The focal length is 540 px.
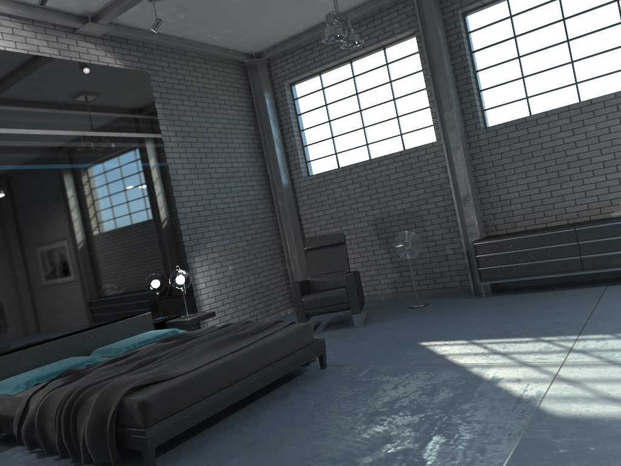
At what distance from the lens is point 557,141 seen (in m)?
6.21

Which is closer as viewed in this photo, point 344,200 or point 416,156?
point 416,156

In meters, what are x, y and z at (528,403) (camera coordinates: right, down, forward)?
(1.24, 0.97, 3.05)

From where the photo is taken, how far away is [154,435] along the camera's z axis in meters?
3.17

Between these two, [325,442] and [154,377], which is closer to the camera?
[325,442]

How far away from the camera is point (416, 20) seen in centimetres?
699

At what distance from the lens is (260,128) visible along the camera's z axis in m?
8.28

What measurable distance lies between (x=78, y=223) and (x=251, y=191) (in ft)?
9.71

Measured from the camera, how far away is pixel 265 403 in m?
4.03

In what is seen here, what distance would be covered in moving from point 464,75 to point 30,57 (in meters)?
4.93

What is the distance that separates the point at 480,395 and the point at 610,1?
194 inches

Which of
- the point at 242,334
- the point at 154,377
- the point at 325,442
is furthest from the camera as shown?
the point at 242,334

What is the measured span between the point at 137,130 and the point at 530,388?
199 inches

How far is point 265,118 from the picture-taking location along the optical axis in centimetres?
830

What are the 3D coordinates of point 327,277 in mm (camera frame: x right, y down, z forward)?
(209, 560, 6755)

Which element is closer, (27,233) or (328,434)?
(328,434)

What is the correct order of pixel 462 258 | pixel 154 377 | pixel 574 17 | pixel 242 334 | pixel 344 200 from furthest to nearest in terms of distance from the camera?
pixel 344 200, pixel 462 258, pixel 574 17, pixel 242 334, pixel 154 377

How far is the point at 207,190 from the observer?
7.31 meters

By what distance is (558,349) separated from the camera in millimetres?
3902

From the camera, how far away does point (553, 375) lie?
134 inches

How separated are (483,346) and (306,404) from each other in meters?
1.57

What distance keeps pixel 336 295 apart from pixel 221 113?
333cm

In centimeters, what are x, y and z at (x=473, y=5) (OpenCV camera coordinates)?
(199, -279, 658)
